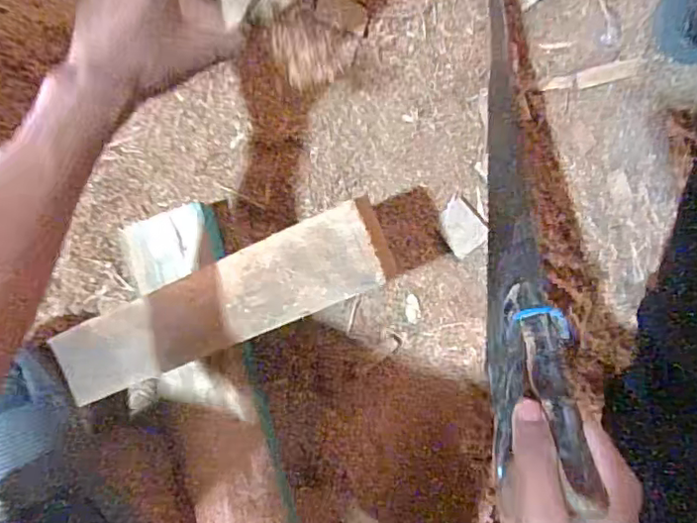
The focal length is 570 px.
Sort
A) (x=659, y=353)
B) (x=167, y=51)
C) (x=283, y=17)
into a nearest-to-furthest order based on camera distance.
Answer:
(x=167, y=51), (x=659, y=353), (x=283, y=17)

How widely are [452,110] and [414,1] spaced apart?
4.36 inches

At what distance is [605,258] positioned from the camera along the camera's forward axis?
55.6 centimetres

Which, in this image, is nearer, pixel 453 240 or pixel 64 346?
pixel 64 346

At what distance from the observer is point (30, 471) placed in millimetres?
478

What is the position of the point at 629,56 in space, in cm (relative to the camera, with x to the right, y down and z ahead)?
(27.3, -19.9, 57.2)

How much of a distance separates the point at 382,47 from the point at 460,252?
216 millimetres

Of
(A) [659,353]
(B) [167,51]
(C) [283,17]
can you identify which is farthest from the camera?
(C) [283,17]

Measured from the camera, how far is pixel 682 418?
16.96 inches

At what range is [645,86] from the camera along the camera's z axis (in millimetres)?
568

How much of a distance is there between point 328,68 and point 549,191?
0.246 meters

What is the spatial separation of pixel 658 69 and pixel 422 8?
0.235 meters

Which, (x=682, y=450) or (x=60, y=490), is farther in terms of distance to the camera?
(x=60, y=490)

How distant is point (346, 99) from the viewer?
0.570 metres

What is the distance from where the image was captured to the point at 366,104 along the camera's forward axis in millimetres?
570

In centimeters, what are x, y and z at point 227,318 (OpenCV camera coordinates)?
(-9.6, 4.5, 45.2)

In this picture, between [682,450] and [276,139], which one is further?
[276,139]

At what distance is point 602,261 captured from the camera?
0.556 m

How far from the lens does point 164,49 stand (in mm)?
366

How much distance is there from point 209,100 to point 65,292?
9.39 inches

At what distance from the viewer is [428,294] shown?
22.32 inches

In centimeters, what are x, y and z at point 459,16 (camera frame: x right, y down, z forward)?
(10.7, -23.5, 55.8)

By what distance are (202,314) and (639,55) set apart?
48.1cm
